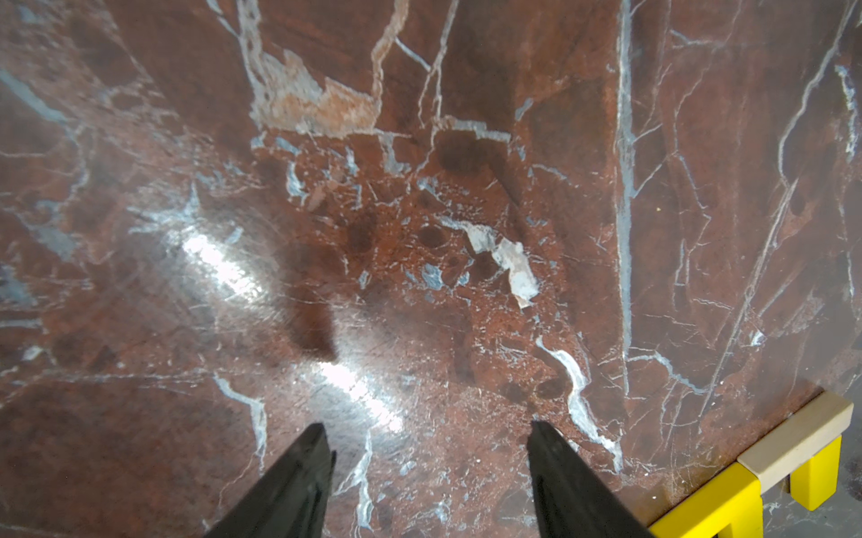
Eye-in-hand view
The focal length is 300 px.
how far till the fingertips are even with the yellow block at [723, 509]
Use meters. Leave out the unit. 0.058
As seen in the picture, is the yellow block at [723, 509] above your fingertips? no
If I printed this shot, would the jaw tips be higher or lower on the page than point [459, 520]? higher
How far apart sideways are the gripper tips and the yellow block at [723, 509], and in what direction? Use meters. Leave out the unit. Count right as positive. 0.212
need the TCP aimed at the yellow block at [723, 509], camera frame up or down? down
